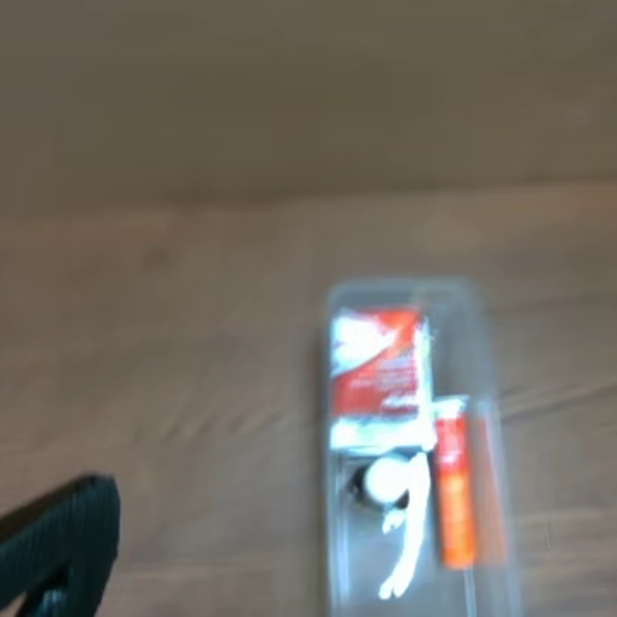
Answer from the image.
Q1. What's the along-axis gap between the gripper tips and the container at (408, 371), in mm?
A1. 307

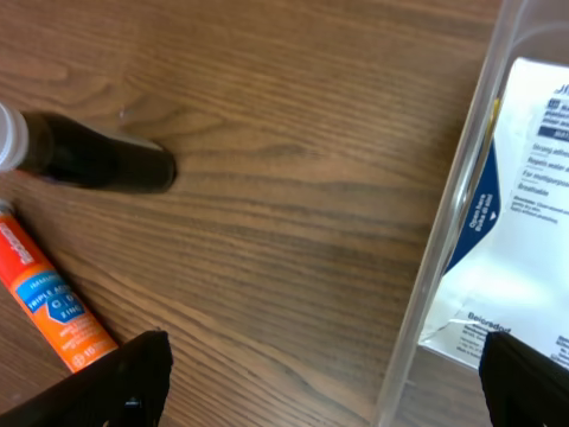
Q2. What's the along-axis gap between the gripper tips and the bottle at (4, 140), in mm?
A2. 77

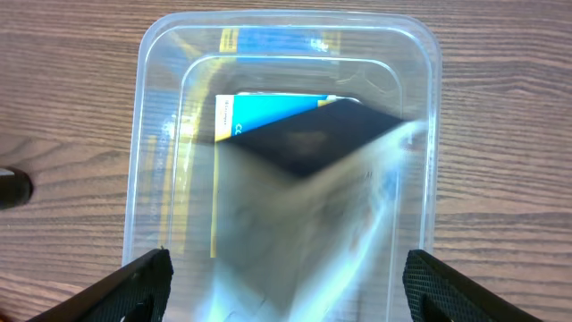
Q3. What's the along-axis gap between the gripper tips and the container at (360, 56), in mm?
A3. 151

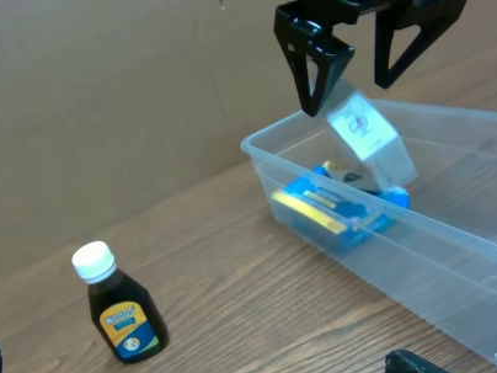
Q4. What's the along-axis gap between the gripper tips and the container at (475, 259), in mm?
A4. 106

